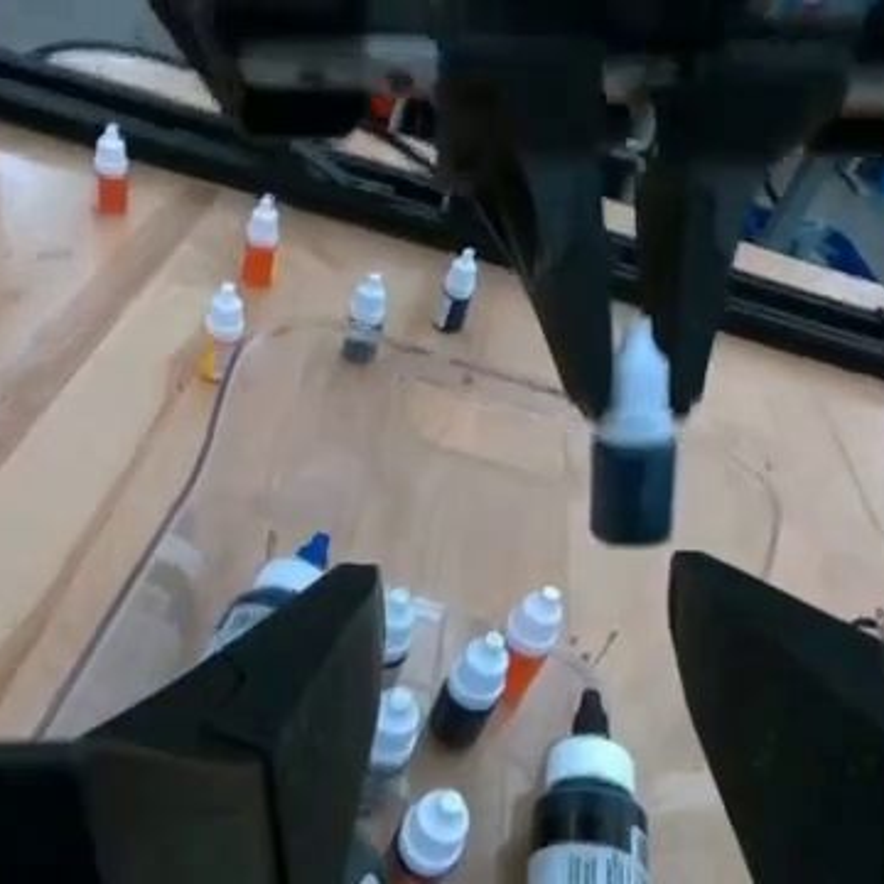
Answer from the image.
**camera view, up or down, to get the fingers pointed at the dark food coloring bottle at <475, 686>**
down

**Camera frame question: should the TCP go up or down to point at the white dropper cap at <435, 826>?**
down

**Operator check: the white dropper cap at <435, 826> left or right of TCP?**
left

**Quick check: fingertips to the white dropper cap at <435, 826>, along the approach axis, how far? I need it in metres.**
0.067 m

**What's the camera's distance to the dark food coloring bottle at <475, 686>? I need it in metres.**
0.245 m

